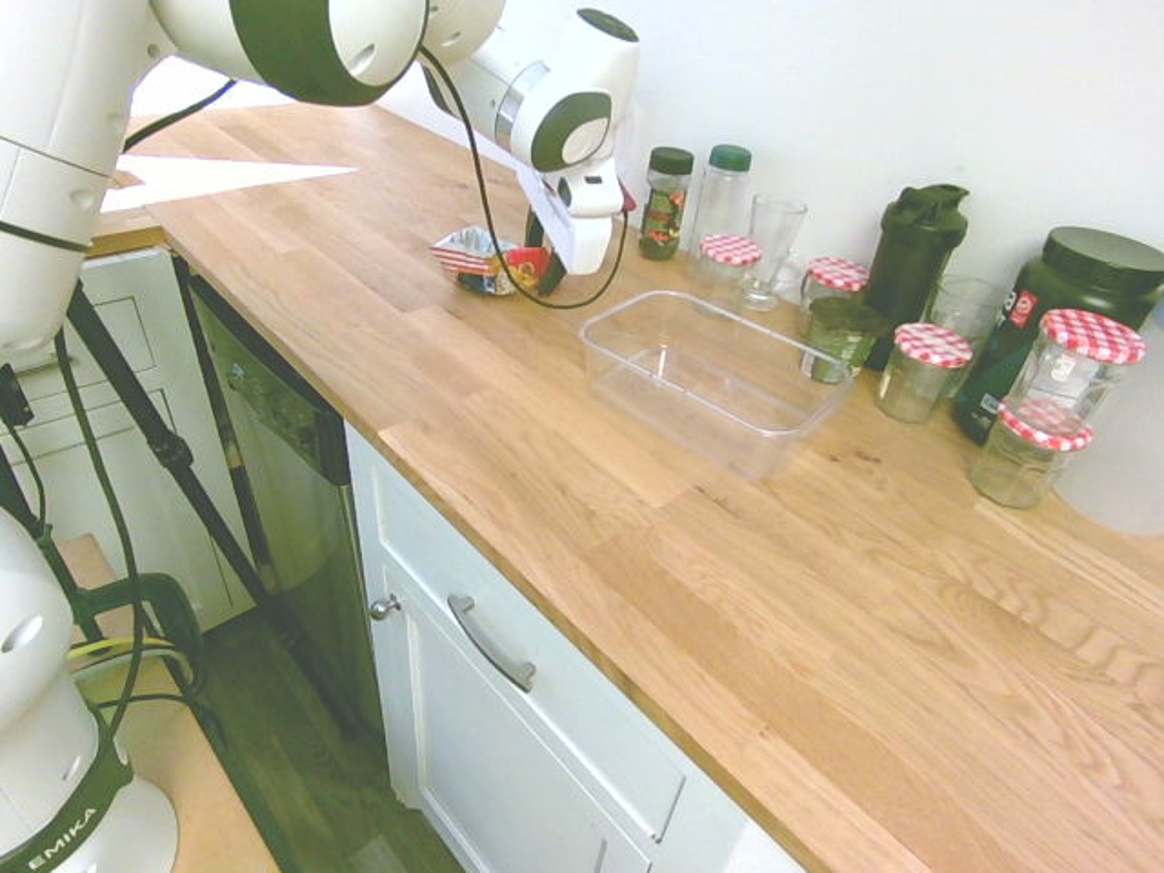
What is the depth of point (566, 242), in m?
0.833
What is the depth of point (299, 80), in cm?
32.6
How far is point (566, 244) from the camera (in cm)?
83.4
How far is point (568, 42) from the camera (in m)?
0.684
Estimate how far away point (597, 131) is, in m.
0.712
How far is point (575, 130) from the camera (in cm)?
68.2
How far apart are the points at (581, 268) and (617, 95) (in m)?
0.188
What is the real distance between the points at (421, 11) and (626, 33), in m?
0.431
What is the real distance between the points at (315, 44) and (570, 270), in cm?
54.0
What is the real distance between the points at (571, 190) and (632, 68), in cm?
13.4
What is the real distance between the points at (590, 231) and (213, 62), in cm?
49.3
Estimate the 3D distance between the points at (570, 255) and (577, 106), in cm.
18.3
